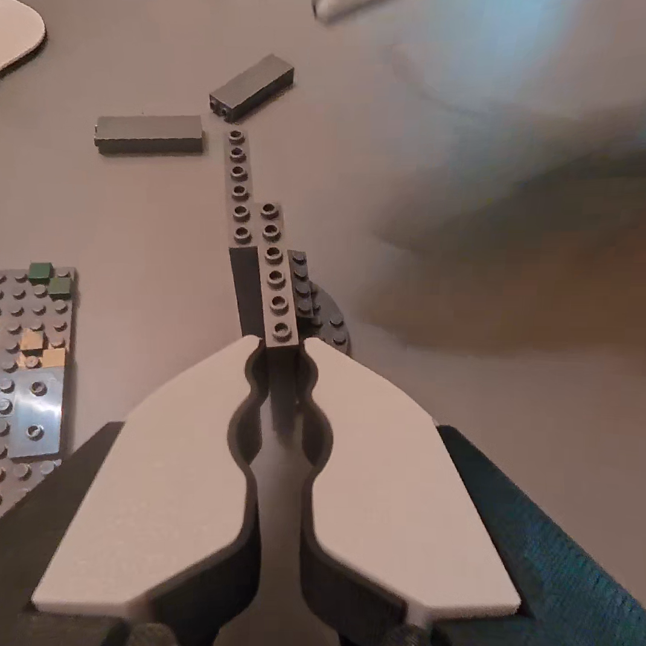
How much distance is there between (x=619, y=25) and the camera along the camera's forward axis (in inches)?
14.03

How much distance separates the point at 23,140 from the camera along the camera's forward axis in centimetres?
23.2

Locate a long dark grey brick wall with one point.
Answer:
(274, 294)

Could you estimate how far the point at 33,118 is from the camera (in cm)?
24.1

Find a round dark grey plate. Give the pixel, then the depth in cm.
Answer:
(328, 316), 19.5 cm

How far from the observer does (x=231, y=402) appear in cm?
9.7

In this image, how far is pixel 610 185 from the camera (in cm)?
26.9

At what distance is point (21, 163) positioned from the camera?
0.224 m

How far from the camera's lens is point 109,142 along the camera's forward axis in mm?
230

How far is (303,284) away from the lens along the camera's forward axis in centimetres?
18.2
